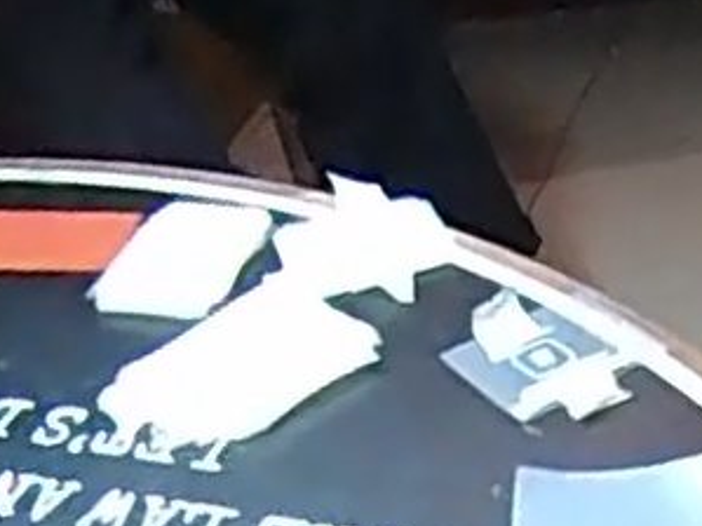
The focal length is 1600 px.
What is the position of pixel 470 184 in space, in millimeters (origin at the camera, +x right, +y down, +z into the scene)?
(135, -89, 1801)

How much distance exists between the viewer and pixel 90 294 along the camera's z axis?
0.718m

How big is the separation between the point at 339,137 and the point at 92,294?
1.001 metres

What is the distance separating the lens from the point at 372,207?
751mm

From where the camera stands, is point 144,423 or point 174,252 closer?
point 144,423

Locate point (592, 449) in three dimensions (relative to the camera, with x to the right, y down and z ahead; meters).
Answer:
(0.090, 0.070, 0.593)

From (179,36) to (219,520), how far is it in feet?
3.154

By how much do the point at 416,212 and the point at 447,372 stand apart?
11.9 centimetres

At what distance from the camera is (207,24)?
149.6cm

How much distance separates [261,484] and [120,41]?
92.3 cm

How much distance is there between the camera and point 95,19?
141.4cm

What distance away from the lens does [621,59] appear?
2.049 meters

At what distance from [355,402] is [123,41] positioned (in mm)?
893

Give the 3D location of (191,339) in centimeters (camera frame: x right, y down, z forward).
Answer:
(-6.6, 3.2, 67.7)

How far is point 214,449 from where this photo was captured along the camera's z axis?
0.617m

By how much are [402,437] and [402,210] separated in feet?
0.529

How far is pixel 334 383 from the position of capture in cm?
63.6

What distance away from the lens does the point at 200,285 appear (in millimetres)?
719

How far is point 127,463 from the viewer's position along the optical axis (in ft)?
2.034
